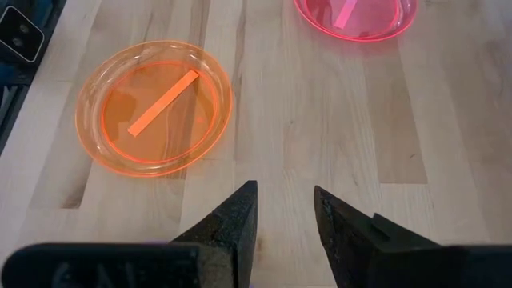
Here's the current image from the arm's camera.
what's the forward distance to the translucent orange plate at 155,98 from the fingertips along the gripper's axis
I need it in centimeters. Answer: 18.1 centimeters.
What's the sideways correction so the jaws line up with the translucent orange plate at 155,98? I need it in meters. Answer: I'd say 0.121 meters to the left.
